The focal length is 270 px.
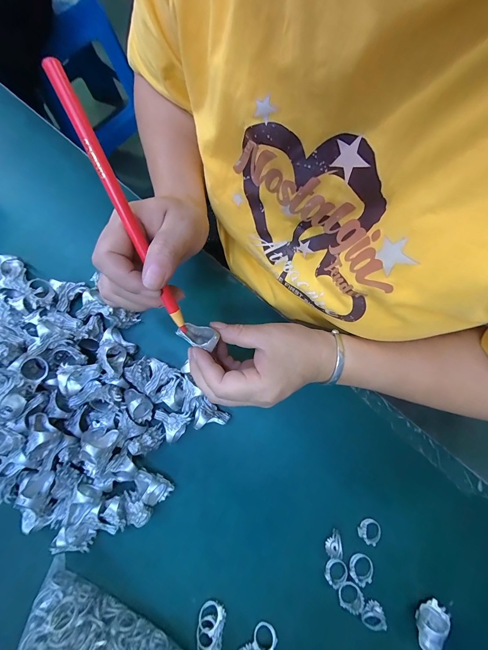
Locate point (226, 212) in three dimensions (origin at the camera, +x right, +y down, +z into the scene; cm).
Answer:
(-1.6, -10.1, 24.2)

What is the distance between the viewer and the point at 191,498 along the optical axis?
282 mm

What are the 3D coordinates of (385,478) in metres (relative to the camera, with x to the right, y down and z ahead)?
(0.149, 0.161, 0.284)

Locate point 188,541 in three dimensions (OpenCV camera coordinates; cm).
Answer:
(-5.7, 22.0, 27.3)

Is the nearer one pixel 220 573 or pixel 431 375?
pixel 431 375

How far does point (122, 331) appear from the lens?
1.015 feet

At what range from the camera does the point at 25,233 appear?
34.3 cm

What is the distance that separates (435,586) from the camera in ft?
0.855

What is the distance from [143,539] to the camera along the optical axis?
0.270m

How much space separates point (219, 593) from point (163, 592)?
0.179 feet

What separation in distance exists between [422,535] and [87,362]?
386 mm

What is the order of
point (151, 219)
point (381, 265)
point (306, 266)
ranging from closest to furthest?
point (381, 265) < point (151, 219) < point (306, 266)

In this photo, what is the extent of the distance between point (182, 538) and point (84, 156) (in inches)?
18.79

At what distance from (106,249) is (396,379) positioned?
24.5 centimetres

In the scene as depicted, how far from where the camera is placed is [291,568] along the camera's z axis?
267mm

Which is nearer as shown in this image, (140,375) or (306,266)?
(306,266)

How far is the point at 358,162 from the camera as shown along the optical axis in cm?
15.1

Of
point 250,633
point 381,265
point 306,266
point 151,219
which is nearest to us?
point 381,265

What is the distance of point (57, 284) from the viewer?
0.301 metres

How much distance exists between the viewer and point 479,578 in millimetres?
261

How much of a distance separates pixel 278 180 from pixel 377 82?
7.8 cm

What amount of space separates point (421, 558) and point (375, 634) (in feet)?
0.261

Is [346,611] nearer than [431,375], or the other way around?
[431,375]
